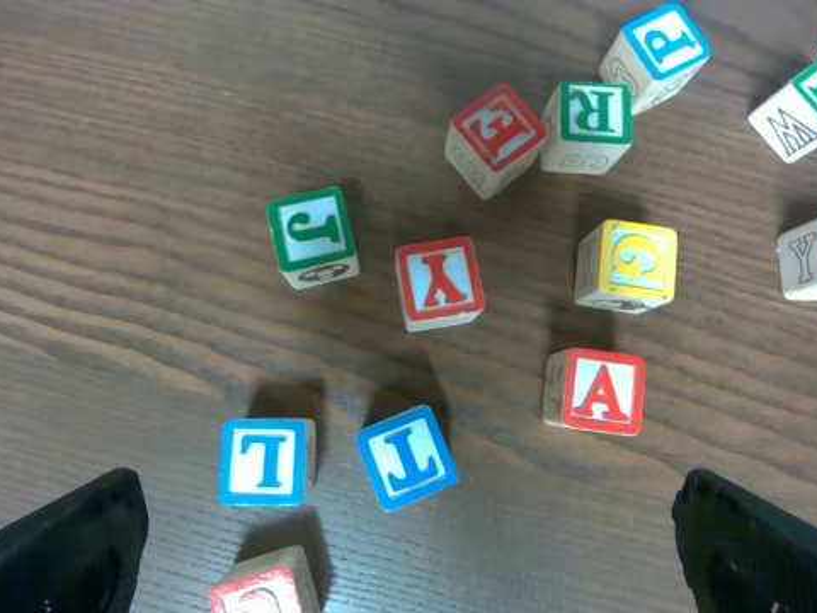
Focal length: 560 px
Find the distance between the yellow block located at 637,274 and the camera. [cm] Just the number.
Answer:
21.6
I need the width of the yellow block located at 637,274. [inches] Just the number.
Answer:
1.2
